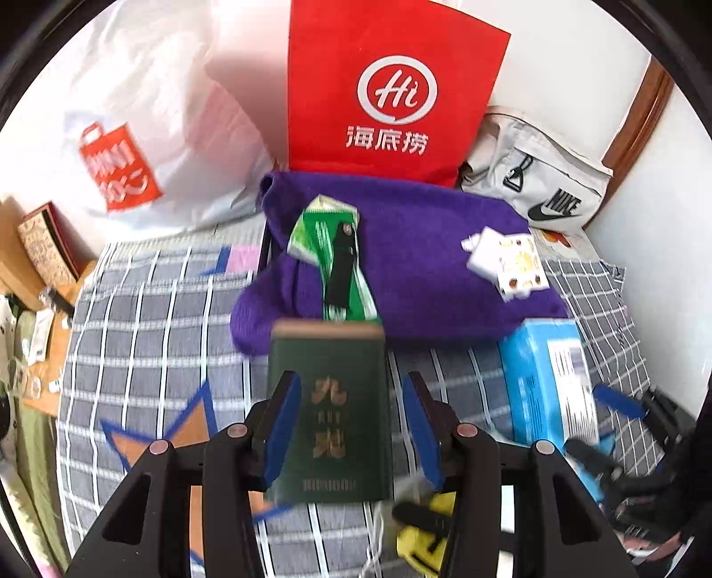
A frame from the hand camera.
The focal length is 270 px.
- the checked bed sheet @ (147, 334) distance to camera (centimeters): 21.6
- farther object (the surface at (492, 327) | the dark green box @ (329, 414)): surface at (492, 327)
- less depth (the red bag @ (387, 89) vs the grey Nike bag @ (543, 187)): red bag
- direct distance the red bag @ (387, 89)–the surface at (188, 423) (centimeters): 36.7
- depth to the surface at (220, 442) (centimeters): 6.7
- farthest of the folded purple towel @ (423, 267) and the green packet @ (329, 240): folded purple towel
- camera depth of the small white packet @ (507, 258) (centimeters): 26.3
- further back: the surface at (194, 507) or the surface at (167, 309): surface at (167, 309)
